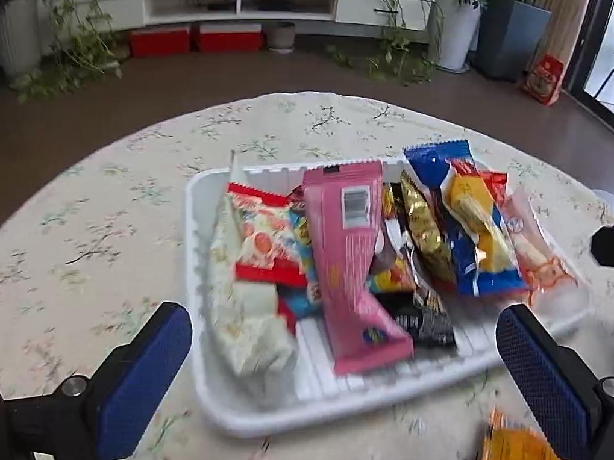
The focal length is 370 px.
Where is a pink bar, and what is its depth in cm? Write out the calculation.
Location: (347, 273)
Endpoints: (338, 165), (374, 369)
Size in pixels = √((374 − 338)² + (369 − 165)²) = 207 px
Real size ≈ 10.8 cm
Depth = focal length × real size / size in pixels = 370 × 10.8 / 207 = 19.3 cm
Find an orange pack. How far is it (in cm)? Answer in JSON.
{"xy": [517, 454], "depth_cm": 14.5}
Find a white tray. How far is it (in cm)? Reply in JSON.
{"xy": [210, 394], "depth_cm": 13.9}
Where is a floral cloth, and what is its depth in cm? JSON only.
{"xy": [72, 237], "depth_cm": 22.2}
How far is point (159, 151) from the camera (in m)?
0.318
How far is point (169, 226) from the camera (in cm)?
25.1
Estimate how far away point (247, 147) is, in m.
0.339
